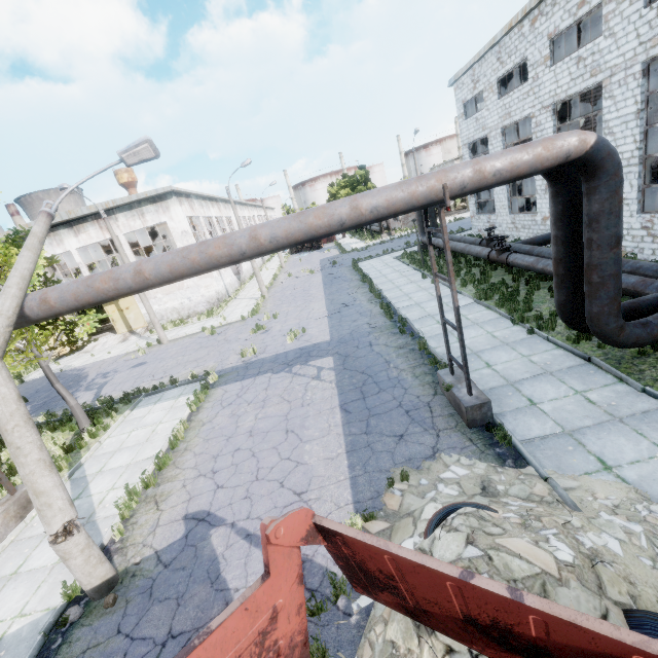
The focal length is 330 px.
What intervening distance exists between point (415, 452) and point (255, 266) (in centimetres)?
2251

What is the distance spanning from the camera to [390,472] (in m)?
6.83

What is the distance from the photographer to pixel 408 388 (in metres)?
9.48

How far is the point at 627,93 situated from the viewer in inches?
474

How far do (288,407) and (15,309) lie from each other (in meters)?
6.82

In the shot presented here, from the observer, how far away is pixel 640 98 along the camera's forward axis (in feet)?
38.3

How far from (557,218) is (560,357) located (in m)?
3.81

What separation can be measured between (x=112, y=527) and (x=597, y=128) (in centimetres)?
3639

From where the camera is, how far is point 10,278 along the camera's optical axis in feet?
19.7

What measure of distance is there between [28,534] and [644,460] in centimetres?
1341

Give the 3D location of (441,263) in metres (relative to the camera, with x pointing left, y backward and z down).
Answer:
(-7.49, -21.89, -4.34)

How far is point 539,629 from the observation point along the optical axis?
2068 mm

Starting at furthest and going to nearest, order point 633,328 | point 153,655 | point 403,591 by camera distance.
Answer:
1. point 633,328
2. point 153,655
3. point 403,591

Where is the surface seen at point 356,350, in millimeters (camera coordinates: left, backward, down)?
(-1071, -12930, 828)

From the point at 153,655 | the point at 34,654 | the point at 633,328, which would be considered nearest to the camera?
the point at 153,655

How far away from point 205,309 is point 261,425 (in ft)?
69.4

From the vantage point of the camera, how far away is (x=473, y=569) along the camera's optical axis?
3861 millimetres

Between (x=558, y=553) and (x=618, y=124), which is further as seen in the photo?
(x=618, y=124)

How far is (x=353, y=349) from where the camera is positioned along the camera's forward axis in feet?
43.0

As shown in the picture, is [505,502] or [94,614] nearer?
[505,502]

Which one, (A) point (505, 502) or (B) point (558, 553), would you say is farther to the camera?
(A) point (505, 502)

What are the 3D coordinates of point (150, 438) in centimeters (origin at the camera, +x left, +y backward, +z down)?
(595, -1097, 365)

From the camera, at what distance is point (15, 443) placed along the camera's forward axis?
529 centimetres
